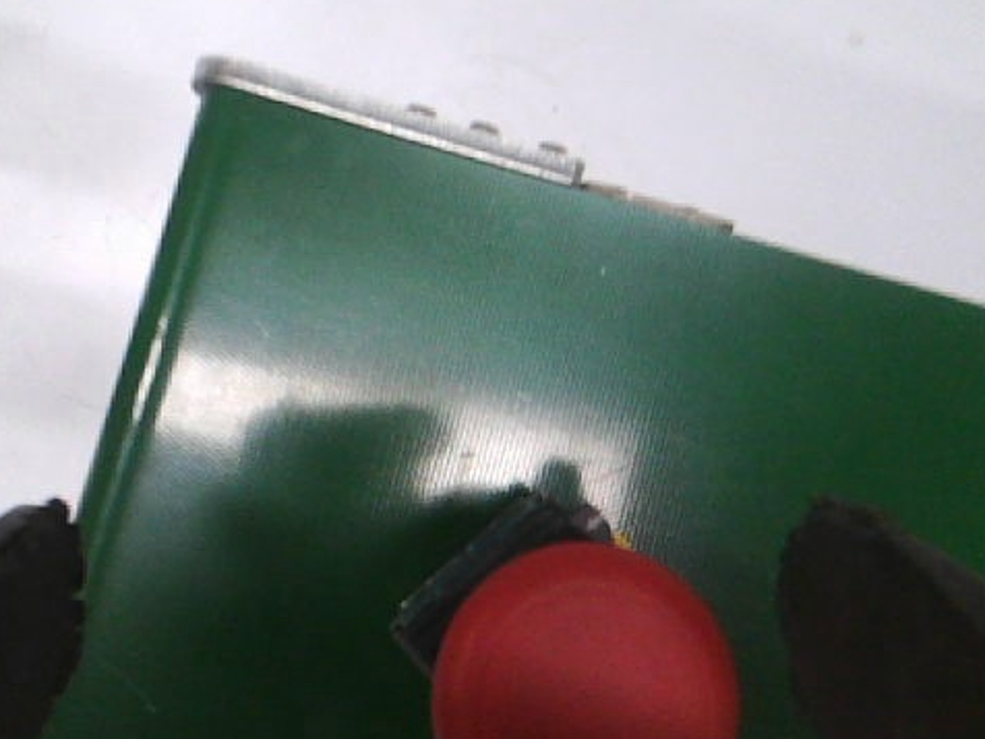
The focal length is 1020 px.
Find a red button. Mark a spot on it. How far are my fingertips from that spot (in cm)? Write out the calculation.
Where the fingertips would meet: at (434, 633), depth ≈ 11.6 cm
Red button: at (586, 694), depth ≈ 12.8 cm
Ahead = object depth − fingertip depth = 12.8 − 11.6 = 1.2 cm
Right of the fingertips ≈ 1.9 cm
Down from the fingertips ≈ 1.1 cm
Distance = √(ahead² + right² + down²) = √(1.2² + 1.9² + 1.1²) = 2.5 cm
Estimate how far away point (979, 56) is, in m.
0.283
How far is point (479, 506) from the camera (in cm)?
19.8
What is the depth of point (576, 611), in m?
0.130
